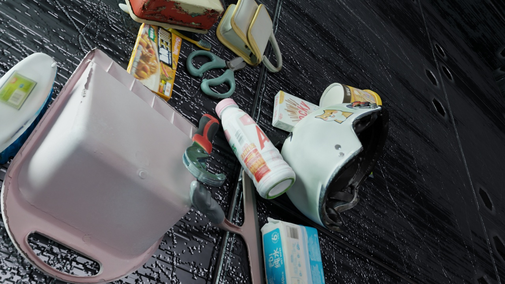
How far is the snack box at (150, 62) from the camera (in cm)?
62.8
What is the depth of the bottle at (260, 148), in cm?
62.9
